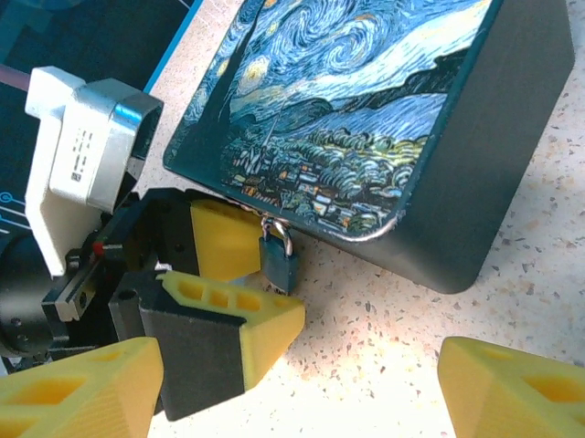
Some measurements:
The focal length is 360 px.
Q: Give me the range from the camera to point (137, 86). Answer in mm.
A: That's 625 mm.
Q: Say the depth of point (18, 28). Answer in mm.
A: About 514 mm from the camera.
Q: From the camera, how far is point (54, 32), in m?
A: Close to 0.537 m.
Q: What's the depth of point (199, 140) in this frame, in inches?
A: I'd say 7.5 in.
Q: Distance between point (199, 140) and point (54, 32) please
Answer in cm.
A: Roughly 52.6 cm in a straight line.
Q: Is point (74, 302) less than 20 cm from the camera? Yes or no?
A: Yes
